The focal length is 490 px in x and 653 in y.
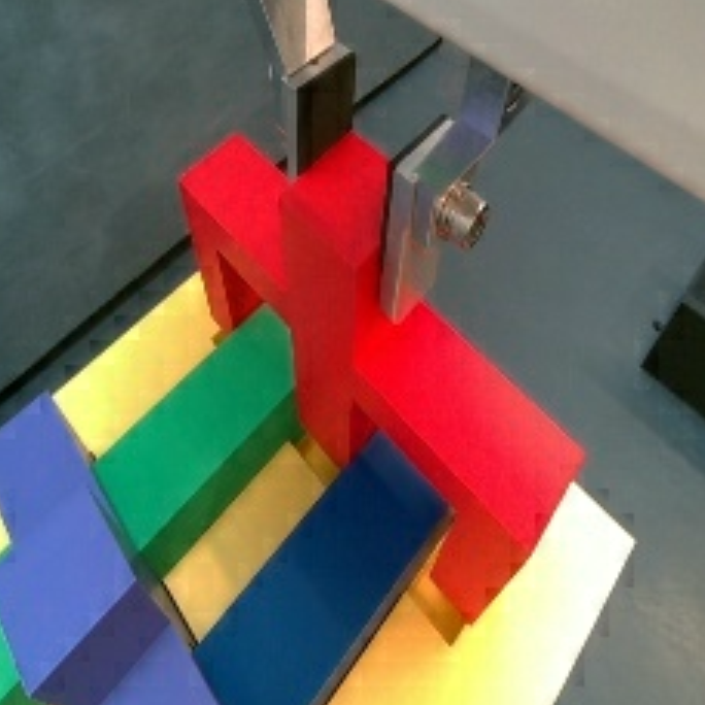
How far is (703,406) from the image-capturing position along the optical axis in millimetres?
294

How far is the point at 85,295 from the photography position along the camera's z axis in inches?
12.42

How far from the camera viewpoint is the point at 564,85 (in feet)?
0.21

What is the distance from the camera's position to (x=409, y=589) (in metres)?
0.23

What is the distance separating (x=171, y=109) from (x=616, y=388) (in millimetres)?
331

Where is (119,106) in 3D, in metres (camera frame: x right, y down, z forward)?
(-0.160, -0.127, 0.321)

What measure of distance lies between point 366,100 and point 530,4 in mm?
406

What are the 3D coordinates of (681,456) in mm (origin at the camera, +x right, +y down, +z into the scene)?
(189, 45, 287)

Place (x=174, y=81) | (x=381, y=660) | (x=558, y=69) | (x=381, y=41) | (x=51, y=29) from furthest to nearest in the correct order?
(x=381, y=41)
(x=174, y=81)
(x=51, y=29)
(x=381, y=660)
(x=558, y=69)

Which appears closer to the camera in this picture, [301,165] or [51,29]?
[301,165]

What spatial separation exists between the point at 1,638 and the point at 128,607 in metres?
0.08

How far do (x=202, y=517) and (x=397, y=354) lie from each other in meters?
0.10

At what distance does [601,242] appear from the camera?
1.191 ft

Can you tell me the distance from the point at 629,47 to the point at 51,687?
5.93 inches

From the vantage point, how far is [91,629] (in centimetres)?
11.9

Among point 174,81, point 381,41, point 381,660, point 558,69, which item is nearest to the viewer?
point 558,69

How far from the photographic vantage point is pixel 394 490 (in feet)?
0.62

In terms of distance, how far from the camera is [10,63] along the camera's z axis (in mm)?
286

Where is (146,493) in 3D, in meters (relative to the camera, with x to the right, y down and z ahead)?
(-0.081, 0.041, 0.186)

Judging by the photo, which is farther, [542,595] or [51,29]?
[51,29]

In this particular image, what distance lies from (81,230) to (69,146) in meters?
0.04

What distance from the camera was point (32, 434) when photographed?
0.18 metres

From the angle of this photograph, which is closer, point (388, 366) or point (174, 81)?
point (388, 366)
